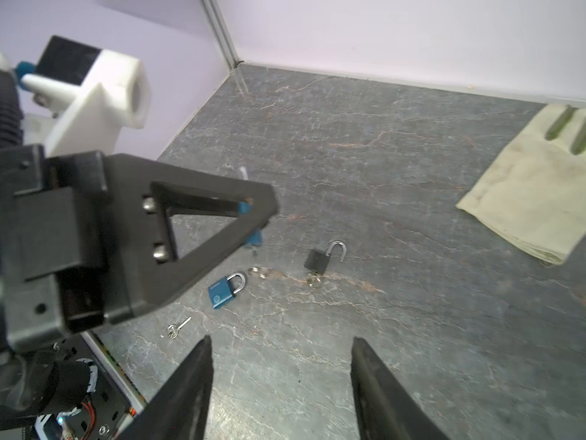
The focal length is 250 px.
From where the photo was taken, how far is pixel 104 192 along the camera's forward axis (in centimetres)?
9.6

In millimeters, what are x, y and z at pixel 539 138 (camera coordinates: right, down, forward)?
(382, -119, 398)

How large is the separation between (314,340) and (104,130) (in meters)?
0.33

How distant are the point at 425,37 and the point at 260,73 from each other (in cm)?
40.8

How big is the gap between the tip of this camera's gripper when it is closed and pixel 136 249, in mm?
70

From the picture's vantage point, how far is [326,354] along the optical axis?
34.0 centimetres

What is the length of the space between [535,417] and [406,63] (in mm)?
565

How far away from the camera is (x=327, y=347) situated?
343 mm

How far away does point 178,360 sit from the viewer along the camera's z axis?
0.38m

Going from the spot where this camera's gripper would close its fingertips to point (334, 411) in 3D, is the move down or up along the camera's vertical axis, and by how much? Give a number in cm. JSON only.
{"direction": "down", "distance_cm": 17.0}

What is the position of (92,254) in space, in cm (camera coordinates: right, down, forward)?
(-7.5, 1.2, 8.8)

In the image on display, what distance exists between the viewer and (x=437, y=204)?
1.306 feet

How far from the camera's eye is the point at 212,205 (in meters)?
0.14

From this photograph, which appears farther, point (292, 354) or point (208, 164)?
point (208, 164)

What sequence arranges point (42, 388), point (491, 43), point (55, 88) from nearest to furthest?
point (55, 88)
point (42, 388)
point (491, 43)

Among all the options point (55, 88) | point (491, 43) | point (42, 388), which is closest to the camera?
point (55, 88)

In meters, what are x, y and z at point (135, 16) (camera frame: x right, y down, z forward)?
(-0.353, -0.426, 0.520)

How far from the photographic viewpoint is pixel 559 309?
309mm

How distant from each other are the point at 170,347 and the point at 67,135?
369 millimetres

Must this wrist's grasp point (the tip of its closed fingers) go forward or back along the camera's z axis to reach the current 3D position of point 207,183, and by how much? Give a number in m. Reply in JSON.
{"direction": "forward", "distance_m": 0.032}

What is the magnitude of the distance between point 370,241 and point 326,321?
0.13 meters

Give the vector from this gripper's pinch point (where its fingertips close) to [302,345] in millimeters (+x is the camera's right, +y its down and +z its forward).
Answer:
(18, 115, 255)

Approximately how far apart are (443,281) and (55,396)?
525 mm

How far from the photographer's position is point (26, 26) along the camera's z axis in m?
0.39

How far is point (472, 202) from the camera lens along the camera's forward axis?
0.38 meters

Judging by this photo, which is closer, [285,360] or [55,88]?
[55,88]

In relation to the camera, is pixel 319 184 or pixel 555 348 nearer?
pixel 555 348
